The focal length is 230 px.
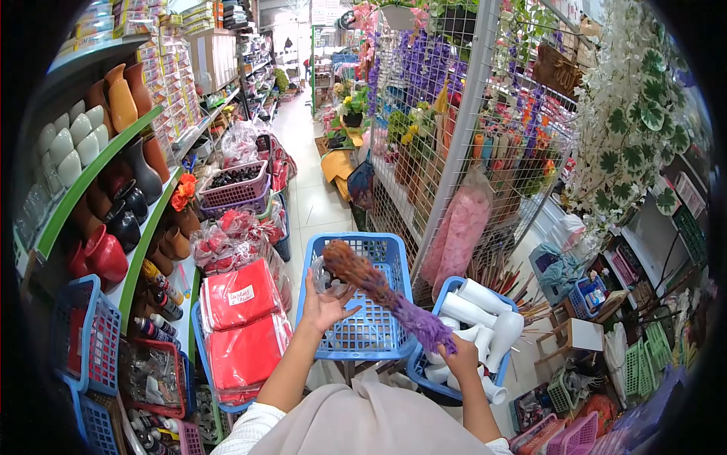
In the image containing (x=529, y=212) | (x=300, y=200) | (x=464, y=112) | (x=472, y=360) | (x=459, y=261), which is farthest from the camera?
(x=300, y=200)

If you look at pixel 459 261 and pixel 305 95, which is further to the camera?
pixel 305 95

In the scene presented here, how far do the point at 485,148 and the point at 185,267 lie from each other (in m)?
1.422

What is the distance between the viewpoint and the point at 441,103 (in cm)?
63.7

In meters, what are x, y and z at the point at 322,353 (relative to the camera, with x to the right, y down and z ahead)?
(-0.112, 0.312, 0.495)

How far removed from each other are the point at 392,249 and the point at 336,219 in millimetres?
1377

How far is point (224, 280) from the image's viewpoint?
25.76 inches

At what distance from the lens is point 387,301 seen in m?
0.451

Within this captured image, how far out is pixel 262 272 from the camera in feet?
2.197

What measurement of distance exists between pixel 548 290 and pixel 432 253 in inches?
59.98

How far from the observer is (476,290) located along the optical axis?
2.279 ft

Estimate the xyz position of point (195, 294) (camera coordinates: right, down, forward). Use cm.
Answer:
(-81.0, 32.4, 82.8)

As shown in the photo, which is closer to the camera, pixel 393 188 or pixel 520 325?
pixel 520 325

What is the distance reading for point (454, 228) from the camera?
719 mm

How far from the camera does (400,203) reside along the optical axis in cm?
119.6

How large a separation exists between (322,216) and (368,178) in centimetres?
78.0

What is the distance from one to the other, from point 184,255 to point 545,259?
2.640m

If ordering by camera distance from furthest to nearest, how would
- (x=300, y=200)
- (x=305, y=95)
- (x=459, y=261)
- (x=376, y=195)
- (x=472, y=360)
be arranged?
(x=305, y=95) → (x=300, y=200) → (x=376, y=195) → (x=459, y=261) → (x=472, y=360)

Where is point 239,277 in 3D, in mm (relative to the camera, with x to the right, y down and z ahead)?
(-433, 174, 681)

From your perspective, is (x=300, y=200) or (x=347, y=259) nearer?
(x=347, y=259)

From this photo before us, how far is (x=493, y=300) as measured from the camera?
67.9 cm

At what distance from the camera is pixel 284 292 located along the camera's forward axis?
135.5cm

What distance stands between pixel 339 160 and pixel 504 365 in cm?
208.9
